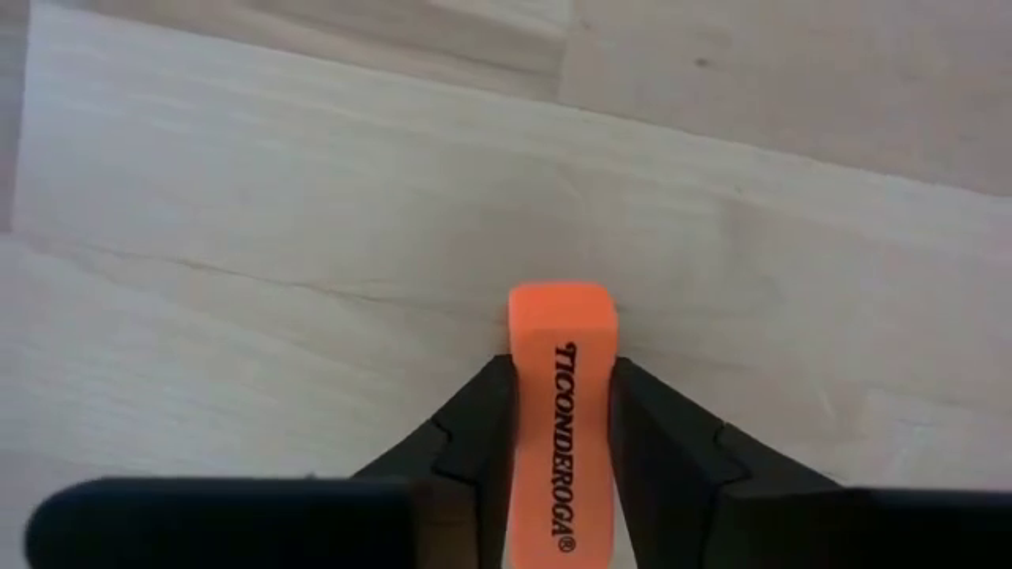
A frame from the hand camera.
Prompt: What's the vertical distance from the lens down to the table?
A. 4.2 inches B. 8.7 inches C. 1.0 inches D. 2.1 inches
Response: A. 4.2 inches

